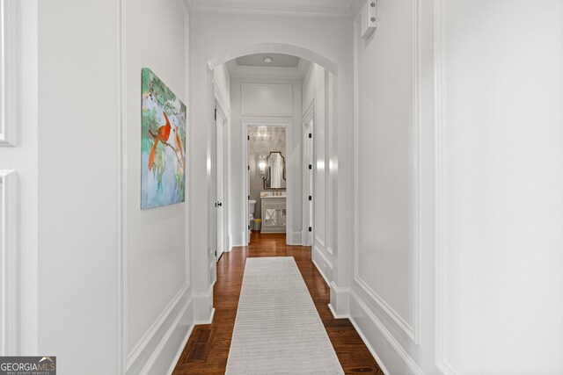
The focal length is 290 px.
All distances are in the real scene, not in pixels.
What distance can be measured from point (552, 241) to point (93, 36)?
1.68 meters

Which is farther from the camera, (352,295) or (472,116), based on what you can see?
(352,295)

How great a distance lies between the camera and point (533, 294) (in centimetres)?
88

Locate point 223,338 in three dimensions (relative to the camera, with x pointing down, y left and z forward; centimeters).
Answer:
(116, 44, 221)

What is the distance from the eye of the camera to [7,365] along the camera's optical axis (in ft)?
2.74

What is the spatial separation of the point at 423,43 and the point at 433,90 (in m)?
0.27

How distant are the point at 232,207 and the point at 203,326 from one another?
285cm

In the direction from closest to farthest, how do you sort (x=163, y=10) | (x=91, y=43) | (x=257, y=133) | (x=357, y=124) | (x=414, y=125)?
(x=91, y=43) → (x=414, y=125) → (x=163, y=10) → (x=357, y=124) → (x=257, y=133)

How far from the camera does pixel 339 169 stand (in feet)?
8.28

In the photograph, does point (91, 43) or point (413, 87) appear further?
point (413, 87)

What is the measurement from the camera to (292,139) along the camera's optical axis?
207 inches

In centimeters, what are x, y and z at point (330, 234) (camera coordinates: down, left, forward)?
(53, -54, 320)

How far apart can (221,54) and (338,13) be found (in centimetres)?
108

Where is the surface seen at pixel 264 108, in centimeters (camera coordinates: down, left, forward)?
(-142, 31, 519)

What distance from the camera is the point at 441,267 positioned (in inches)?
50.9

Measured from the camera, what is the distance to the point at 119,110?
48.2 inches

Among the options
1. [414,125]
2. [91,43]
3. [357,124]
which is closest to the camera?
[91,43]

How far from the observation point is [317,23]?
2541 mm

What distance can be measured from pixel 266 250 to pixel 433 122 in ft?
13.0

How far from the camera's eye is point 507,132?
958 mm

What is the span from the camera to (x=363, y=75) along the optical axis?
7.32ft

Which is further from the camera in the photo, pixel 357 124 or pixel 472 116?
pixel 357 124

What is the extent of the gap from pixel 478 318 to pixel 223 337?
178 cm
